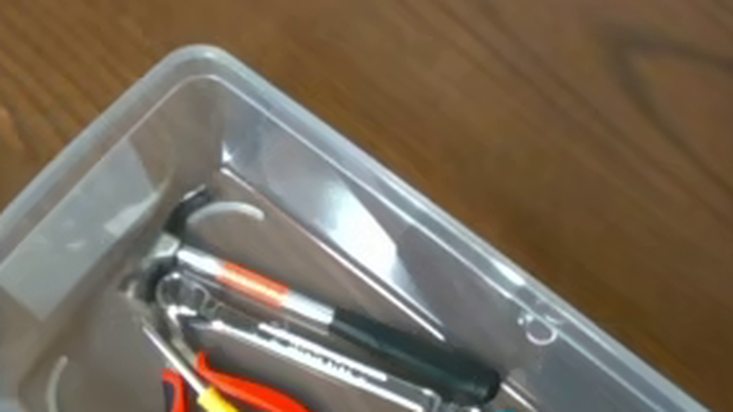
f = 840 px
Question: How far is the surface at (454, 6) to the surface at (174, 34)?
Answer: about 152 millimeters

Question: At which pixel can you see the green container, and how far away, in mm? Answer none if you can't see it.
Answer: none

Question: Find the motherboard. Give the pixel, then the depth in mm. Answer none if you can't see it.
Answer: none

